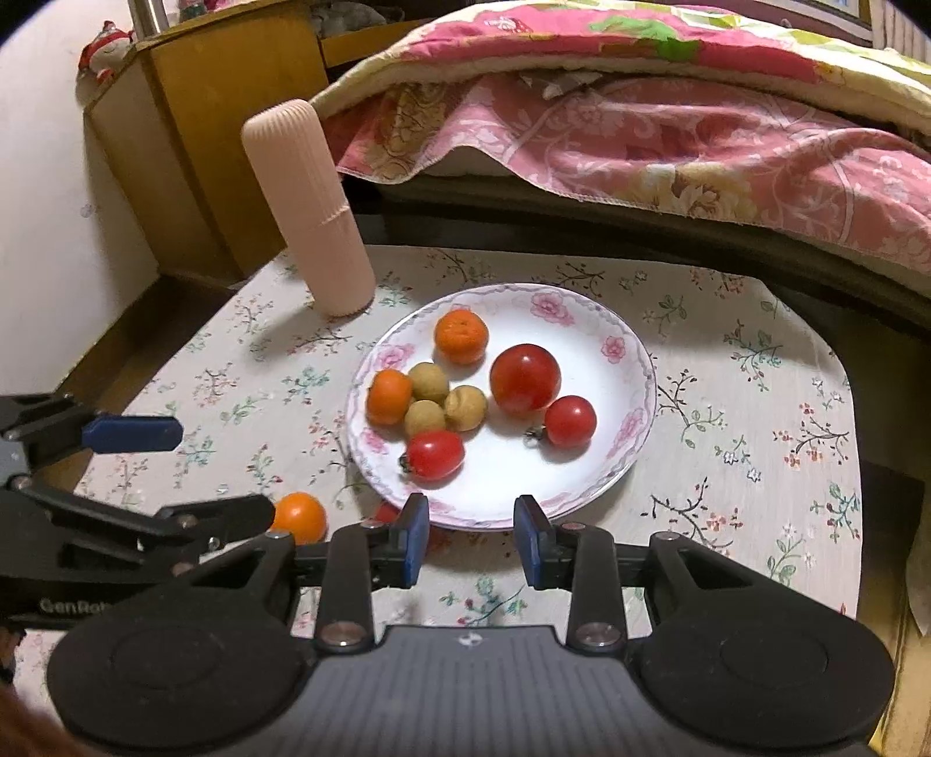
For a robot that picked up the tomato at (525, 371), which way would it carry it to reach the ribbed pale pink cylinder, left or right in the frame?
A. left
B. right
A. left
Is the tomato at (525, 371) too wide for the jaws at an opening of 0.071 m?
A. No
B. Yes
A. No
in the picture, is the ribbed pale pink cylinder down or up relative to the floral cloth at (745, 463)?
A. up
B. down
A. up
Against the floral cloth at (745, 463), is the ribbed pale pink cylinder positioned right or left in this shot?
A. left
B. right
A. left
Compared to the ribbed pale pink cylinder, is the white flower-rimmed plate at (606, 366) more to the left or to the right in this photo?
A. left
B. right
B. right
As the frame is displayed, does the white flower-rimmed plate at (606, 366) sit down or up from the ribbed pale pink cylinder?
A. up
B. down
B. down
